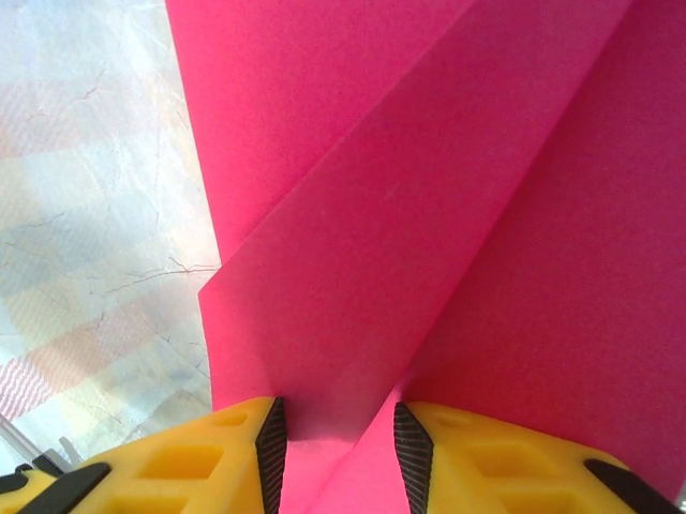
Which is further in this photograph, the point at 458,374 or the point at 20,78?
the point at 20,78

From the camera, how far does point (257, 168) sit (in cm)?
8.5

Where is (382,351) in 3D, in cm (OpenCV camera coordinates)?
(0.8, 1.8, 8.0)

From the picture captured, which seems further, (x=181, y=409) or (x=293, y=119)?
(x=181, y=409)

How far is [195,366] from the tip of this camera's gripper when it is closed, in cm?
6.9

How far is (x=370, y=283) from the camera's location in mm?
75

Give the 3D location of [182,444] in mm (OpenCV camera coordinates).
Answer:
(-26, 31, 70)

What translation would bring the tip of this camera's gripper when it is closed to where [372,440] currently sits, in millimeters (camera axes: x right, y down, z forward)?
(6, 6, 2)

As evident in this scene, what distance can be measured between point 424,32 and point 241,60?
3.6cm

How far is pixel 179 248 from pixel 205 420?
55 millimetres

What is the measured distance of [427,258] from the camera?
0.068 m

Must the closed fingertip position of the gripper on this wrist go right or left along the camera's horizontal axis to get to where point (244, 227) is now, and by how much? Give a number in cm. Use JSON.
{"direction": "left", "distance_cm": 2.3}

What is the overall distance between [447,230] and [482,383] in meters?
0.029

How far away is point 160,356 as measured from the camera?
155 millimetres

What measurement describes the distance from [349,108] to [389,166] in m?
0.012

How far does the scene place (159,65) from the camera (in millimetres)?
91

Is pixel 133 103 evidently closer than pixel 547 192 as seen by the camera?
No

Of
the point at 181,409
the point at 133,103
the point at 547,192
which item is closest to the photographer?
the point at 547,192

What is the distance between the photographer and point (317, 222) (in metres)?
0.075

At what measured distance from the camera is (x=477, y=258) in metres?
0.065

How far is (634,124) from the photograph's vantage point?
0.048m

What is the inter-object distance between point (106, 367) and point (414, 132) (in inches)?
7.62

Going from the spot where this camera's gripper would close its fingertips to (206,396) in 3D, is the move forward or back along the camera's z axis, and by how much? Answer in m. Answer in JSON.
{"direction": "forward", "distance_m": 0.053}

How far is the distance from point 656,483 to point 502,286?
38mm

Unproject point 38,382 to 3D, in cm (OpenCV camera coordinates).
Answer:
(-21.8, 9.0, 30.2)

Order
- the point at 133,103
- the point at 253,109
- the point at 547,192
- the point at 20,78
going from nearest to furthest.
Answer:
the point at 547,192, the point at 253,109, the point at 133,103, the point at 20,78

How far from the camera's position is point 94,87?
4.30 inches
